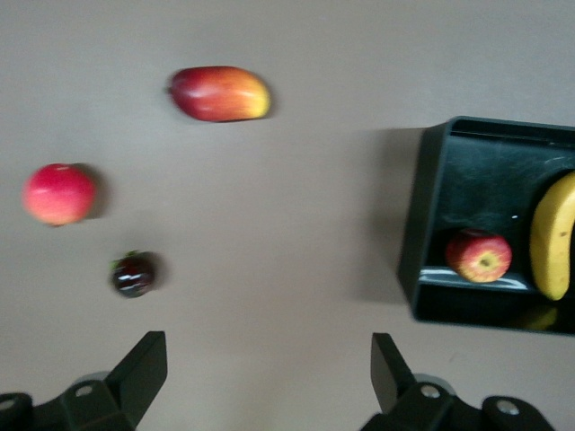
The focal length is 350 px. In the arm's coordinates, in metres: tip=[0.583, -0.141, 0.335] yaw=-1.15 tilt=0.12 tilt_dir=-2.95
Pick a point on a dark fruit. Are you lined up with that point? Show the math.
Dark fruit: at (134, 274)
Going straight down, the gripper lands at: (289, 214)
Gap right in the image ≈ -0.212 m
Gap up in the image ≈ -0.070 m
Image right, in the arm's axes = (cos(yaw), sin(yaw)) = (cos(-1.15), sin(-1.15)) = (0.408, -0.913)
Image up, in the arm's axes = (-sin(yaw), cos(yaw)) = (0.913, 0.408)
Move = gap right · image right + gap up · image up = -0.212 · (0.408, -0.913) + (-0.070) · (0.913, 0.408) = (-0.150, 0.165) m
Target = tip + move = (0.583, -0.141) + (-0.150, 0.165) = (0.433, 0.024) m
Distance to move = √((-0.150)² + 0.165²) = 0.223 m
Lined up (within 0.02 m)? 0.223 ≥ 0.02, so no
